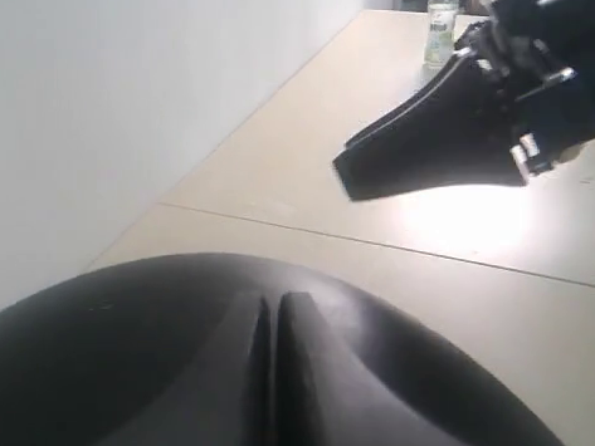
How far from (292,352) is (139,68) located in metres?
0.654

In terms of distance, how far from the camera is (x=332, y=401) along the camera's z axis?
0.258 ft

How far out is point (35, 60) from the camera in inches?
21.72

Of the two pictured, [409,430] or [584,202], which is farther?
[584,202]

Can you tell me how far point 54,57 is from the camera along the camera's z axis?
572 mm

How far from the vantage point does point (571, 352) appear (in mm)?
559

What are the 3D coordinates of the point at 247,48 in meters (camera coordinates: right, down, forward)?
(-0.077, -0.269, 0.944)

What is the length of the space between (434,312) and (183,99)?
418mm

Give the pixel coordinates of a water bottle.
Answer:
(442, 16)

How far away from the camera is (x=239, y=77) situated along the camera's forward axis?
3.073 ft

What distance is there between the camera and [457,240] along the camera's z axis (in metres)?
0.699

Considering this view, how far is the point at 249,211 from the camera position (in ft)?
2.546

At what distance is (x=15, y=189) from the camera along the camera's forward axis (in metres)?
0.553

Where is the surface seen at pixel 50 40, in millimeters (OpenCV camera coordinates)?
(-229, -169, 566)

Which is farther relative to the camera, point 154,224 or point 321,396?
point 154,224

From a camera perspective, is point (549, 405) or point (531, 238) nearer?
point (549, 405)

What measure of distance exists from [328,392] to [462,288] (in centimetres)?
57.6

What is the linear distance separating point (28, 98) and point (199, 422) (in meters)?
0.549
